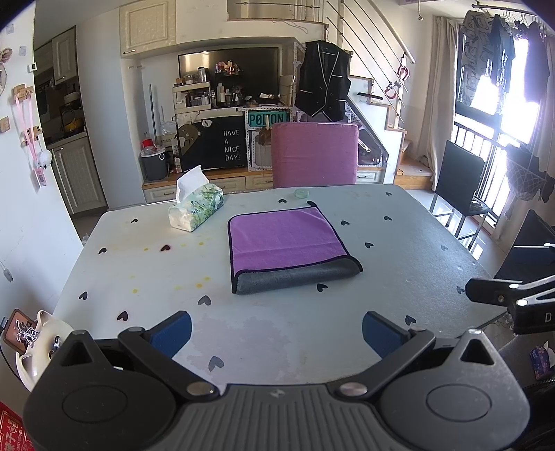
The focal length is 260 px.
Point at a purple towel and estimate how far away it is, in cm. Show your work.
Location: (284, 239)
Edge pixels: (230, 256), (340, 238)
Size in the image = sqrt((340 - 230)^2 + (256 - 238)^2) = 111 px
Actual size ≈ 30.0 cm
Depth = focal length * actual size / size in the image = 260 * 30.0 / 111 = 70.3 cm
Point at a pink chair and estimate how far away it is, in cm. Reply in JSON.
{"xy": [314, 154], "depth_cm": 203.7}
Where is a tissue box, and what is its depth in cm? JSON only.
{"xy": [195, 210], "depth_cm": 71.4}
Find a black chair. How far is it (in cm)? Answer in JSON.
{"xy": [457, 183], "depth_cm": 155.4}
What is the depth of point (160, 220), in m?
0.782
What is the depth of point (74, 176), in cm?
191.5
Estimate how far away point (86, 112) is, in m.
1.561
